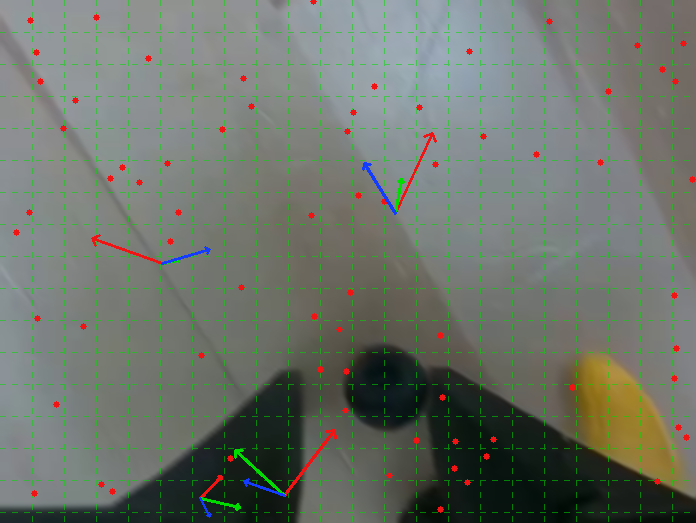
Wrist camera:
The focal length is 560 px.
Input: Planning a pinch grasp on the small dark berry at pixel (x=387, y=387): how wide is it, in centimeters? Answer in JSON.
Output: {"value_cm": 1.6}
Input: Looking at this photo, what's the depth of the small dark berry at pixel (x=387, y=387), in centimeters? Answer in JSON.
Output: {"value_cm": 10.4}
